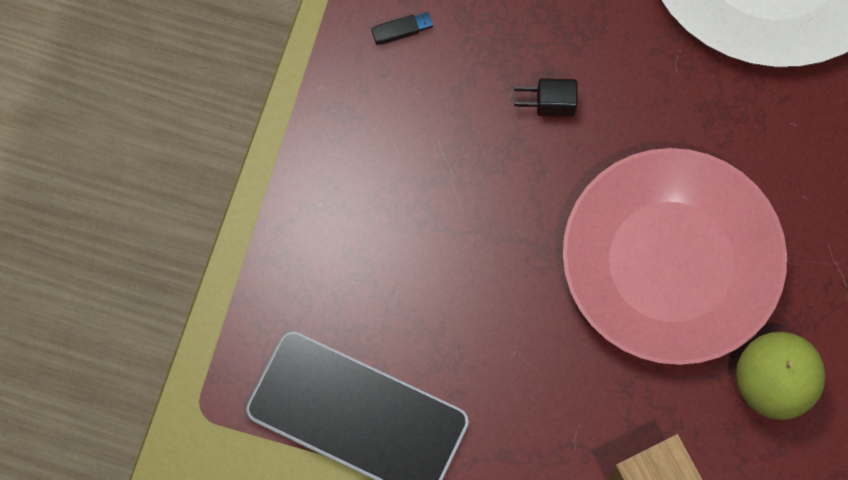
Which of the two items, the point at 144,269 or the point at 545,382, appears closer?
the point at 545,382

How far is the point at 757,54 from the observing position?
1.551 metres

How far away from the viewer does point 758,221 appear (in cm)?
151.5

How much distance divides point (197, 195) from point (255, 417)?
0.759m

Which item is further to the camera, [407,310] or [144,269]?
[144,269]

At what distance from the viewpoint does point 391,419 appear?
1.480 meters

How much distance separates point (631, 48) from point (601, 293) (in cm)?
20.6

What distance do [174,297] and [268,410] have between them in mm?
713

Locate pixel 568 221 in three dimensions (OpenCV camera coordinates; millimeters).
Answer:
(110, -14, 1507)

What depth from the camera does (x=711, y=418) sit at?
149.0 centimetres

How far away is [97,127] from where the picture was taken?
7.303ft

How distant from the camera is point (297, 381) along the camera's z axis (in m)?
1.487

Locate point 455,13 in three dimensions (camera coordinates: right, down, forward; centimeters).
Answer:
(2.5, -18.0, 157.8)

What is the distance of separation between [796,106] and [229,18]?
885mm

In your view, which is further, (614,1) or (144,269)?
(144,269)

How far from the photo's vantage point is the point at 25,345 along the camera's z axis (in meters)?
2.157

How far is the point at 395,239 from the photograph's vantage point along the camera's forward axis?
5.008ft
